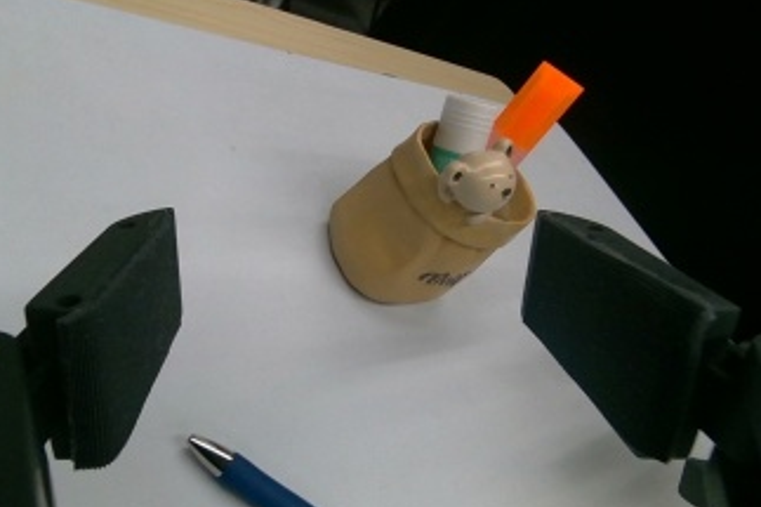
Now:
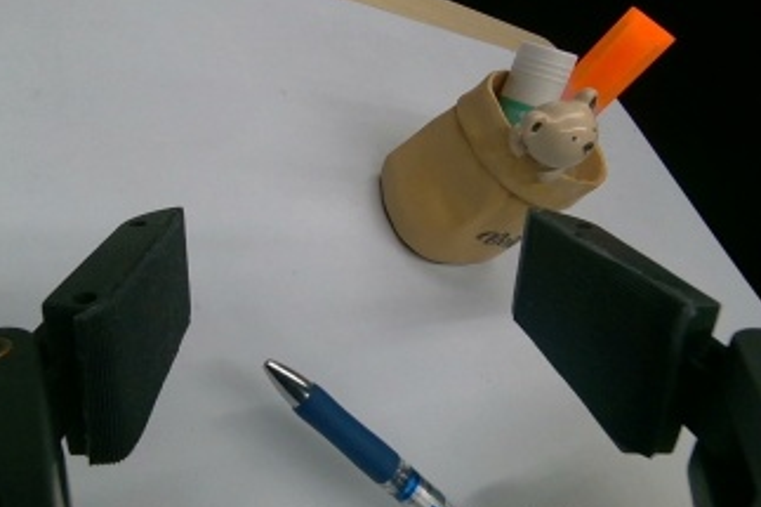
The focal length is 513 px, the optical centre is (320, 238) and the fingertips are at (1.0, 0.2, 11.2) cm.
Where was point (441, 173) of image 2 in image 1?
[381, 219]
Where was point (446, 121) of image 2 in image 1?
[382, 171]
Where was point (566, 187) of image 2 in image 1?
[495, 228]
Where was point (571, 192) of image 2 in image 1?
[501, 232]
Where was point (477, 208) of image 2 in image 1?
[415, 251]
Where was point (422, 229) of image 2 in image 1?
[367, 273]
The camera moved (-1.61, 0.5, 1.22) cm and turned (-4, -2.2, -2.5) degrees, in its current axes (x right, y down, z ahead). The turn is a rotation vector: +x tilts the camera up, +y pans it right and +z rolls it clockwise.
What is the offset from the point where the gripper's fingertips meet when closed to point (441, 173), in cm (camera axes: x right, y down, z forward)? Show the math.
In image 1: (381, 219)
Lens distortion: small
Corrected for the turn = (381, 219) rotated by (4, 2.2, 2.5) degrees = (403, 186)
Parallax in x = 403 − 441 = -38 px
Pixels from centre = 403 − 320 = 83 px
Depth = (focal length × move right − pixels from centre × move ahead) ÷ parallax = (513 × (-1.61) − 83 × 1.22) ÷ (-38) = (-825.93 − 101.26) ÷ (-38) = -927.19 ÷ (-38) = 24.4 cm
Right of the camera = (x − centre x) × depth ÷ focal length = (441 − 320) × 24.4 ÷ 513 = 5.8 cm
Down from the camera = (y − centre y) × depth ÷ focal length = (173 − 238) × 24.4 ÷ 513 = -3.1 cm
From the fingertips = (right, down, depth) − fingertips = (5.8, -3.1, 24.4) − (1.0, 0.2, 11.2) = (4.8, -3.3, 13.2) cm
Would closing now pinch that exact spot? no
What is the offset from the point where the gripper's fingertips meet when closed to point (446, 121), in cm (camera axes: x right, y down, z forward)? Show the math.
In image 1: (382, 171)
Lens distortion: small
Corrected for the turn = (382, 171) rotated by (4, 2.2, 2.5) degrees = (407, 137)
Parallax in x = 407 − 446 = -39 px
Pixels from centre = 407 − 320 = 87 px
Depth = (focal length × move right − pixels from centre × move ahead) ÷ parallax = (513 × (-1.61) − 87 × 1.22) ÷ (-39) = (-825.93 − 106.14) ÷ (-39) = -932.07 ÷ (-39) = 23.9 cm
Right of the camera = (x − centre x) × depth ÷ focal length = (446 − 320) × 23.9 ÷ 513 = 5.9 cm
Down from the camera = (y − centre y) × depth ÷ focal length = (121 − 238) × 23.9 ÷ 513 = -5.5 cm
From the fingertips = (right, down, depth) − fingertips = (5.9, -5.5, 23.9) − (1.0, 0.2, 11.2) = (4.9, -5.7, 12.7) cm
Would closing now pinch that exact spot? no
